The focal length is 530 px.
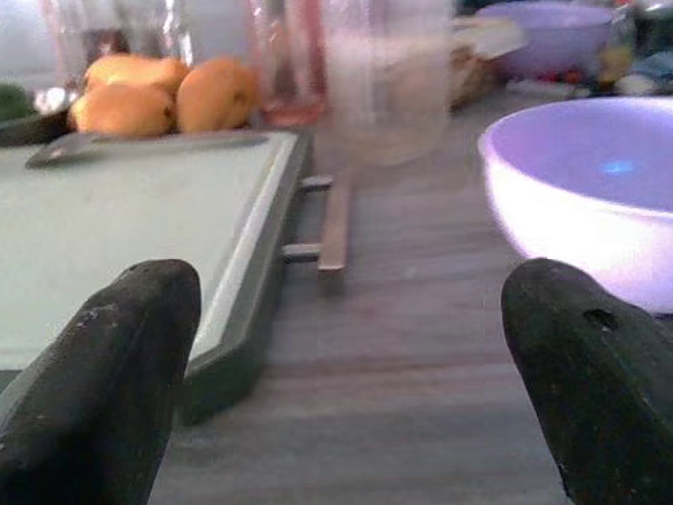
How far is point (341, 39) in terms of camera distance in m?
0.363

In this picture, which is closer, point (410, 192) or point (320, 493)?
point (320, 493)

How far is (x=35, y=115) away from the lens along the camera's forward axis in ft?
1.698

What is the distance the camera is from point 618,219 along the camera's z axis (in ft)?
0.569

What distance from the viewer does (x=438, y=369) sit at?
0.203 metres

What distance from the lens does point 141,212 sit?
1.005ft

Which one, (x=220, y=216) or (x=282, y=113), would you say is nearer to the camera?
(x=220, y=216)

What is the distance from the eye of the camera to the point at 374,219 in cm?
31.6

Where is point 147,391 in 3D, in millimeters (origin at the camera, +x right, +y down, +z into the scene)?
(-26, 19, 73)

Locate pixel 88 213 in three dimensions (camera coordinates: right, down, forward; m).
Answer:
(-0.144, -0.022, 0.310)

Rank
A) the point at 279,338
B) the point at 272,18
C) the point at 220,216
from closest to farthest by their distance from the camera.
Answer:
the point at 279,338 → the point at 220,216 → the point at 272,18

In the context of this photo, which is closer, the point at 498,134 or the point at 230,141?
the point at 498,134

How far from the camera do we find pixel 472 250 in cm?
27.6

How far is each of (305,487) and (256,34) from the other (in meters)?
0.427

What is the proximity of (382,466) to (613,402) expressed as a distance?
0.116 metres

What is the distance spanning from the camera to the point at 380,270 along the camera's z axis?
0.875 feet

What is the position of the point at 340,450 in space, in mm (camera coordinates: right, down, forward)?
(1, 65, 176)

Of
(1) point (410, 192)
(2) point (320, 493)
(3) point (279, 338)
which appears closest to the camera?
(2) point (320, 493)

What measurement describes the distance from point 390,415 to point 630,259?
96mm

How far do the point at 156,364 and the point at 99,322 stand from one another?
0.41 inches

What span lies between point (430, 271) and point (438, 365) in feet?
0.217

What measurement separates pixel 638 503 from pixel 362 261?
0.707 feet

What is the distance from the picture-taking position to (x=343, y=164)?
1.314 ft
